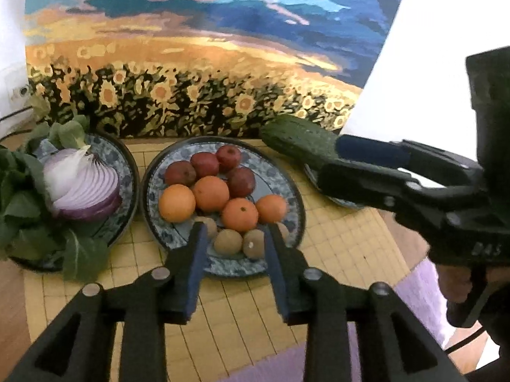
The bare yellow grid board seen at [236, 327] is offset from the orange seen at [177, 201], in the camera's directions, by 5.1 centimetres to the right, 10.9 centimetres down and 2.9 centimetres back.
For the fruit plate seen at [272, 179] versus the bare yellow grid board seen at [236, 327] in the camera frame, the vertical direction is up.
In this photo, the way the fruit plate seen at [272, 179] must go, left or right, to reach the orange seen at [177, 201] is left.
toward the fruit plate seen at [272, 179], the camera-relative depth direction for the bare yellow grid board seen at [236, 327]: farther
